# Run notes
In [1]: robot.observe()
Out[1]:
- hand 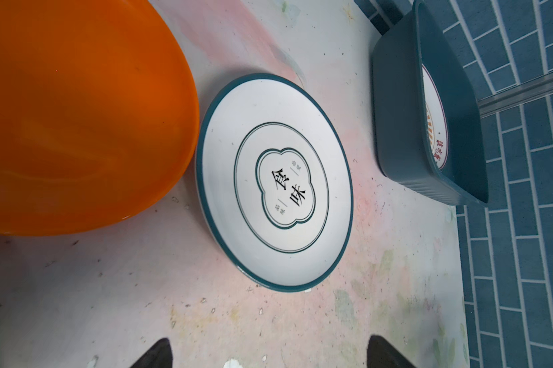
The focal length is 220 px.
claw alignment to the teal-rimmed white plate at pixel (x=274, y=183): 1 cm to the right, 2 cm up.
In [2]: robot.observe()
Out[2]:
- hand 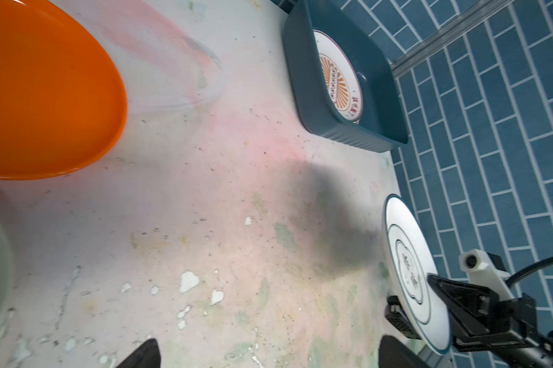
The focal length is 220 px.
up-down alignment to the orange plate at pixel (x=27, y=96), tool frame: 9 cm up.
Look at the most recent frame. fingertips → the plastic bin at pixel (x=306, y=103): 37 cm.
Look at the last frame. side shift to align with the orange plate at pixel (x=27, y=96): 19 cm to the left.
